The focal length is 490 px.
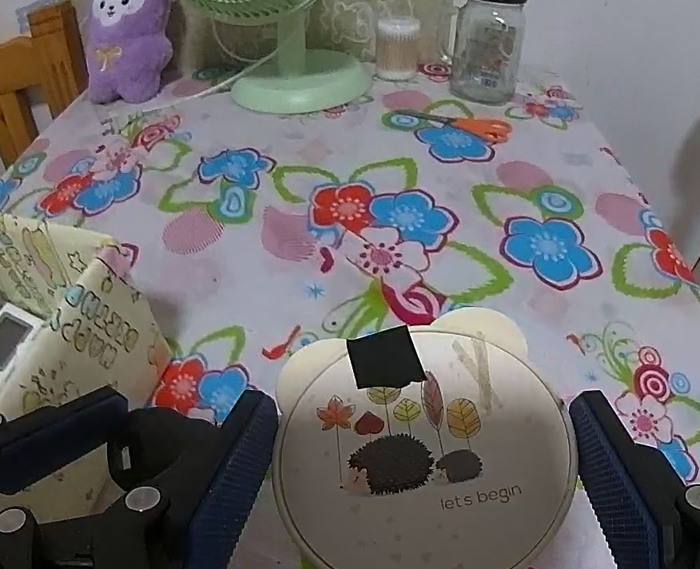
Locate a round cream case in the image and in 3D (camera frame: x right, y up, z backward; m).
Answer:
[427, 483], at (0.016, -0.045, -0.104)

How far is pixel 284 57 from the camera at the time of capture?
538 mm

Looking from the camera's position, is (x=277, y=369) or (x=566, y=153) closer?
(x=277, y=369)

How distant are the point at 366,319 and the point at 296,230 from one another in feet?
0.340

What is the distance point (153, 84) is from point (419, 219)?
42.6cm

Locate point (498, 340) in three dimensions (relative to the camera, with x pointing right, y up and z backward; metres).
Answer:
(0.039, -0.015, -0.125)

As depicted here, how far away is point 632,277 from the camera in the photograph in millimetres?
328

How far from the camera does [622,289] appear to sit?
32.0 centimetres

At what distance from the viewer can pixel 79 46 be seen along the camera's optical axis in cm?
61.2

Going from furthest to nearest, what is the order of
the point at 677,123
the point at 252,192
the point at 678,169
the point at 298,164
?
1. the point at 678,169
2. the point at 677,123
3. the point at 298,164
4. the point at 252,192

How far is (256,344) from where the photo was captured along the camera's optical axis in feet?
0.987

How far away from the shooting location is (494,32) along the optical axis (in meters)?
0.477

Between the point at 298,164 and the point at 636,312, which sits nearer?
the point at 636,312

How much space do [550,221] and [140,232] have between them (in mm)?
340

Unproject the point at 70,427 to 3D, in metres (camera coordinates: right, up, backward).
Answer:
(-0.083, -0.041, -0.124)

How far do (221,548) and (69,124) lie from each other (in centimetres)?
64.3

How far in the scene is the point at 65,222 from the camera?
0.402m

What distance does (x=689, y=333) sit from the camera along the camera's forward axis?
287 millimetres
